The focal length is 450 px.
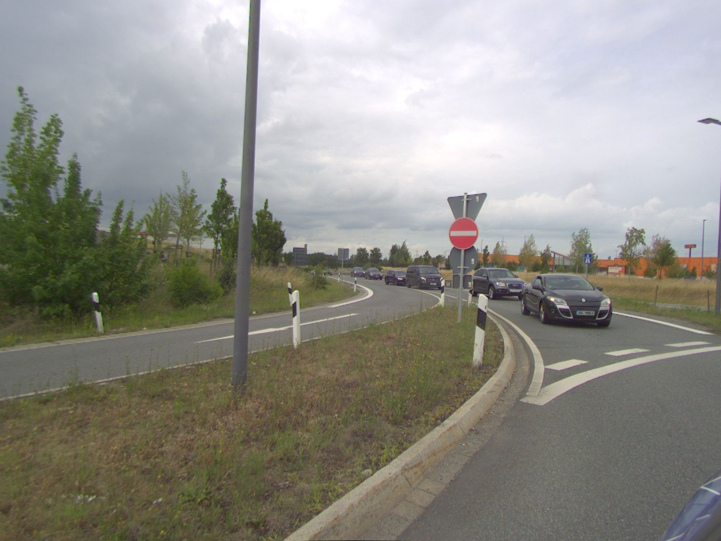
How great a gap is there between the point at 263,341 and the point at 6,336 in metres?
7.19

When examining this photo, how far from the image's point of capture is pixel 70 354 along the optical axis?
26.9 ft

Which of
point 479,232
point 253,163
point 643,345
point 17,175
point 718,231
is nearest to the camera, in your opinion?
point 253,163

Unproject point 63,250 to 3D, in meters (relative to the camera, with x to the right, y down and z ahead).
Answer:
(-9.20, -0.60, 13.74)

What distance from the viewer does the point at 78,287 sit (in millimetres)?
13934

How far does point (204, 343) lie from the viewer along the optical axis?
30.2ft

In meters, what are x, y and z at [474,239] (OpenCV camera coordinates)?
(2.69, -0.70, 10.60)

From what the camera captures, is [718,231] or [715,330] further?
[718,231]

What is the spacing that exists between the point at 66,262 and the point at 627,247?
48.0 meters

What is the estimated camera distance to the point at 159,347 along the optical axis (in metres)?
8.75

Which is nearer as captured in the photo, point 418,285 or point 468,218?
point 468,218

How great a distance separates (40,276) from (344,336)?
11.2 metres

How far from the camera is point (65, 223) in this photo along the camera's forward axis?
1435cm

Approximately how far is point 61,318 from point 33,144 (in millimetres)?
6486

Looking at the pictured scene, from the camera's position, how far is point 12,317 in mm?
13031

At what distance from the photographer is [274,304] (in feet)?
58.9

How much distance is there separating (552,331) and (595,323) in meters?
2.78

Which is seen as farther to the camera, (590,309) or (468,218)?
(590,309)

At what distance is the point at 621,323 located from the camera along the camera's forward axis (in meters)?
12.7

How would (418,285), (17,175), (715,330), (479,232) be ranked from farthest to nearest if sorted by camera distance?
1. (418,285)
2. (17,175)
3. (715,330)
4. (479,232)

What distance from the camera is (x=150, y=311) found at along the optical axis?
14.3 m

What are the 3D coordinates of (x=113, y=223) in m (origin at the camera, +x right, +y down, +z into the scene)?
(-8.56, -1.58, 15.38)

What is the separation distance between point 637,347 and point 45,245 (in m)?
16.5
